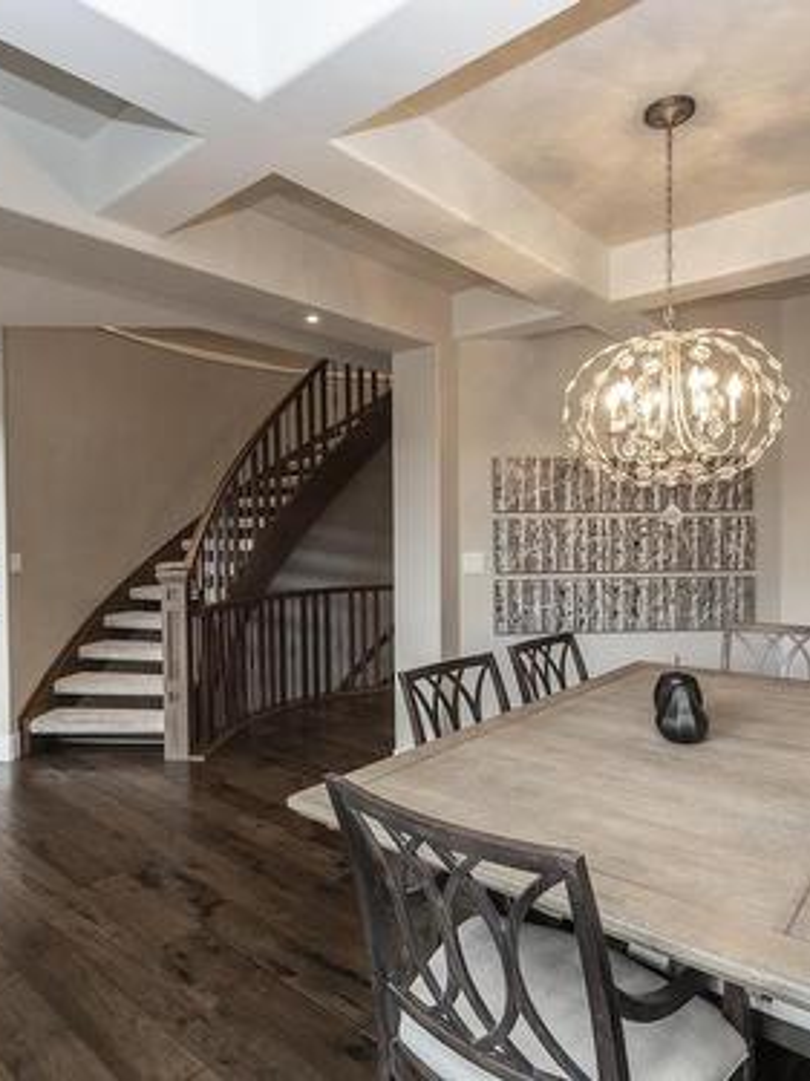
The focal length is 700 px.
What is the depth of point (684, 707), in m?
2.146
